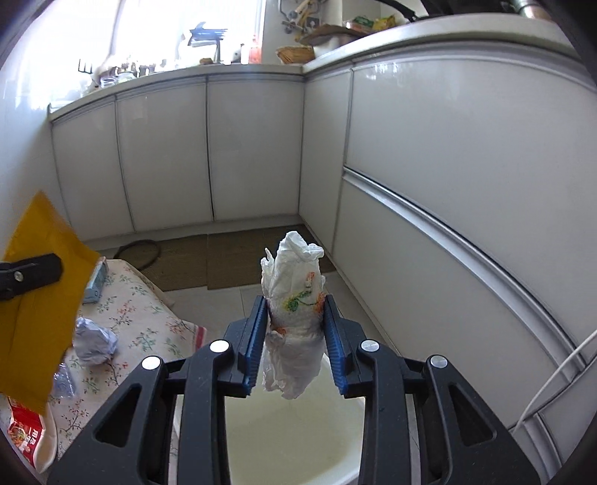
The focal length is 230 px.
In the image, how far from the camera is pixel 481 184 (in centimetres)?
23.8

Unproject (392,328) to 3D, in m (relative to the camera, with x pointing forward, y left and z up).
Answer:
(0.486, -0.234, -0.192)

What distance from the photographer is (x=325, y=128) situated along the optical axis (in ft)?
2.278

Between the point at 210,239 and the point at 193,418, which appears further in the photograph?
the point at 210,239

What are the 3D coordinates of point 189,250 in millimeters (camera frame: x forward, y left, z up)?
(941, 459, -13)

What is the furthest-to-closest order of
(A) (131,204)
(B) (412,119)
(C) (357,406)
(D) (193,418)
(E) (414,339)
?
1. (A) (131,204)
2. (E) (414,339)
3. (B) (412,119)
4. (C) (357,406)
5. (D) (193,418)

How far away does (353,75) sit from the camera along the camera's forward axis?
472mm

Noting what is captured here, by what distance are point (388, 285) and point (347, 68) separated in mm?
594

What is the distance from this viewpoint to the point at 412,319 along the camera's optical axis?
1.374 ft

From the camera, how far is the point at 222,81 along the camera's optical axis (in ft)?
2.255

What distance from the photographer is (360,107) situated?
1.592 feet

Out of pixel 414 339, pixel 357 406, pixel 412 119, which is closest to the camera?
pixel 357 406

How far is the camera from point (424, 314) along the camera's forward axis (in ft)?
1.258

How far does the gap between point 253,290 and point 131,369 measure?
544 mm

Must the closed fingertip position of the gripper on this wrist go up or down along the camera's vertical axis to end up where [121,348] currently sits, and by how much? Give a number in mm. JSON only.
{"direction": "down", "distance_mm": 120}

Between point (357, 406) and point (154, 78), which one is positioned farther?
point (154, 78)

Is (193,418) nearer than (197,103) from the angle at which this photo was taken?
Yes

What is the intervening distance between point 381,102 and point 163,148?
0.800 m

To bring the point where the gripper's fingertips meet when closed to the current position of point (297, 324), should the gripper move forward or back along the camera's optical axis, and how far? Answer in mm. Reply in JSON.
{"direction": "back", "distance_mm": 26}

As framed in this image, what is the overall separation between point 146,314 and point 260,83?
872 millimetres

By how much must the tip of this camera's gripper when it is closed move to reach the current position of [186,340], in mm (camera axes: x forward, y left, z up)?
(201, 180, -119)

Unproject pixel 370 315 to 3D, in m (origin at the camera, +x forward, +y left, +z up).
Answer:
(0.657, -0.235, -0.208)

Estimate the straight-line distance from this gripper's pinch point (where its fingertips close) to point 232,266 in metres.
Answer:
0.778

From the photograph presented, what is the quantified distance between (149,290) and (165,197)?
610 millimetres

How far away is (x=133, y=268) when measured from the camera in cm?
45.1

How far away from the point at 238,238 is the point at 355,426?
913 mm

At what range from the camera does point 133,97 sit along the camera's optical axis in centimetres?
59.2
